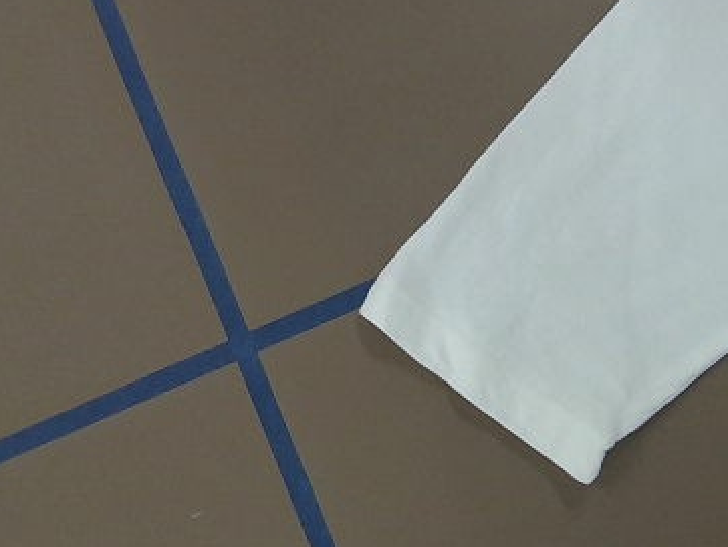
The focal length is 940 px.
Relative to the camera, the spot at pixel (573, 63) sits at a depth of 16.6 inches.
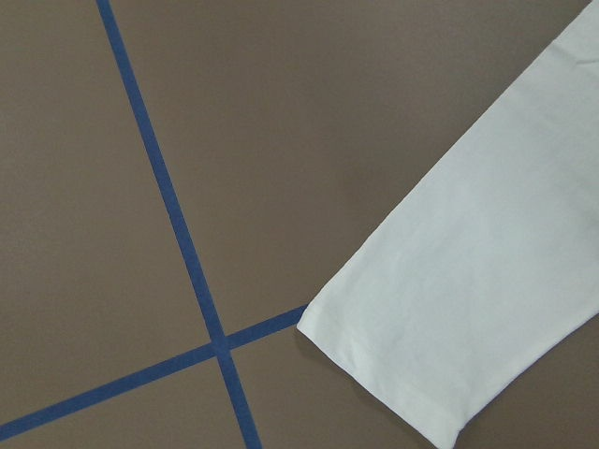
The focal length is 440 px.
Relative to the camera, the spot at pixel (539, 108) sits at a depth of 13.1 inches.
